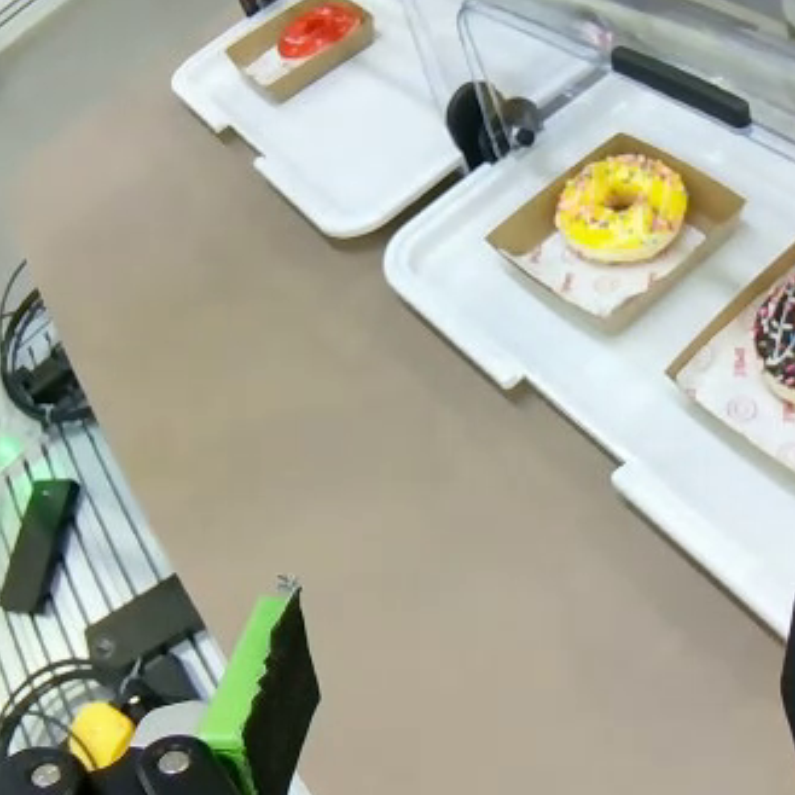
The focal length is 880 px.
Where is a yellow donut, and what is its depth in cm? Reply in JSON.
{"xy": [624, 206], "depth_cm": 63.0}
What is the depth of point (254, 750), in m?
0.106
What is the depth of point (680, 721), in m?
0.435
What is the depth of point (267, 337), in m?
0.685
